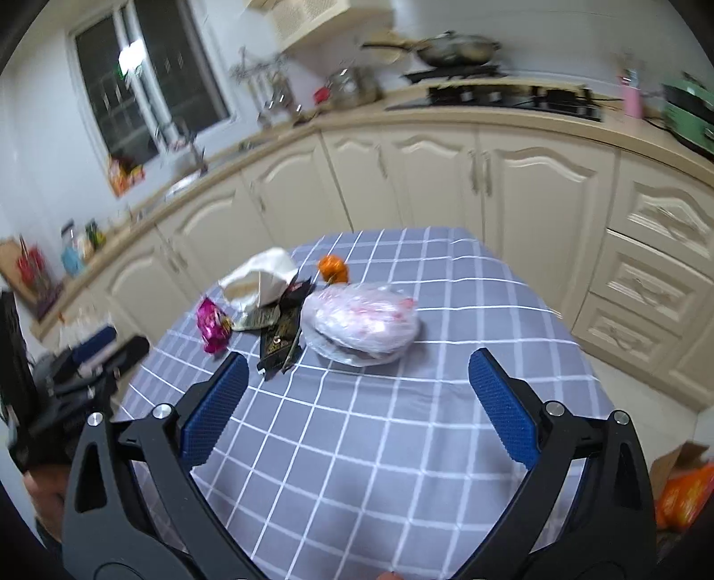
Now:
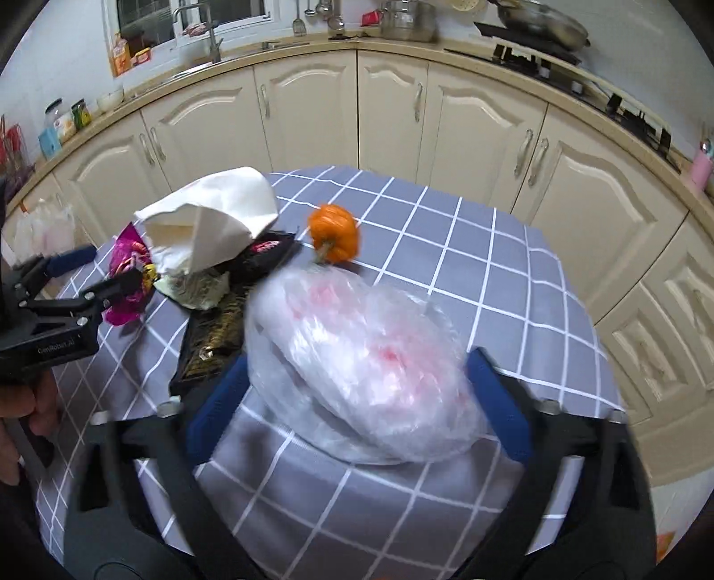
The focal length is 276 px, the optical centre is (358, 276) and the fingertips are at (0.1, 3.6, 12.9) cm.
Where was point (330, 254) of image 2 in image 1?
[333, 281]
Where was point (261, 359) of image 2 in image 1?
[309, 334]
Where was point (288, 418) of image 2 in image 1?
[327, 355]
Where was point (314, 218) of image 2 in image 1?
[322, 264]
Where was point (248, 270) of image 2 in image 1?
[289, 301]
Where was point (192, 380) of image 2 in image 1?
[272, 355]
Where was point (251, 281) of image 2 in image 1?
[292, 307]
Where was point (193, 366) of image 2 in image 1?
[271, 348]
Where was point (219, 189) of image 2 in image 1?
[263, 262]
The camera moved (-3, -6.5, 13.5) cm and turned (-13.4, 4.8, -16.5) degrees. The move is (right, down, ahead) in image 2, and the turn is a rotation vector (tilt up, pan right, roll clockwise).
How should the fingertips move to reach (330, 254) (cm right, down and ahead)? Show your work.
In image 1: (333, 281)
Lens distortion: small
Corrected for the turn = (333, 281) rotated by (13.4, -4.8, 16.5) degrees = (318, 205)
Disparity in y = 205 - 254 = -49 px
Pixels from centre = 205 - 276 = -71 px
Depth = (focal length * move down - pixels from centre * move ahead) / disparity = (276 * (-6.5) - (-71) * 13.5) / (-49) = (-1794 - (-958.5)) / (-49) = -835.5 / (-49) = 17.1 cm
Right of the camera = (x - centre x) * depth / focal length = (330 - 358) * 17.1 / 276 = -1.7 cm
Down from the camera = (y - centre y) * depth / focal length = (254 - 276) * 17.1 / 276 = -1.4 cm
From the fingertips = (right, down, depth) - fingertips = (-1.7, -1.4, 17.1) - (0.1, 3.6, 12.9) = (-1.8, -5.0, 4.2) cm
Between the fingers? no
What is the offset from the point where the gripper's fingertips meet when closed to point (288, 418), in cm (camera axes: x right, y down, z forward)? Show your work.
In image 1: (327, 355)
Lens distortion: too large to triangulate
Estimated depth ≈ 11.4 cm
Right of the camera ≈ -3.3 cm
Down from the camera ≈ 6.7 cm
From the fingertips = (right, down, depth) - fingertips = (-3.3, 6.7, 11.4) - (0.1, 3.6, 12.9) = (-3.4, 3.1, -1.5) cm
Between the fingers? no
